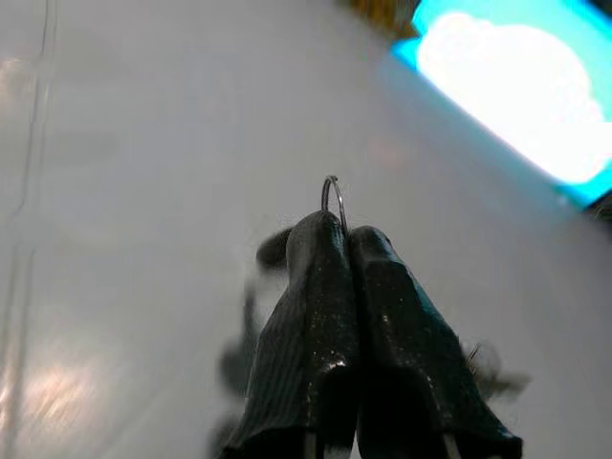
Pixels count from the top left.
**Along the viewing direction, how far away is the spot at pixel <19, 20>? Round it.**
about 21cm

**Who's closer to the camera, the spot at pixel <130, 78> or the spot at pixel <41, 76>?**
the spot at pixel <41, 76>

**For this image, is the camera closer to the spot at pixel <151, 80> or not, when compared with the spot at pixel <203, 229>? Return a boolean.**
false

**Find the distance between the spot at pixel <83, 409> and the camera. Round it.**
about 12cm

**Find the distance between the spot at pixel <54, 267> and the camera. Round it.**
about 14cm

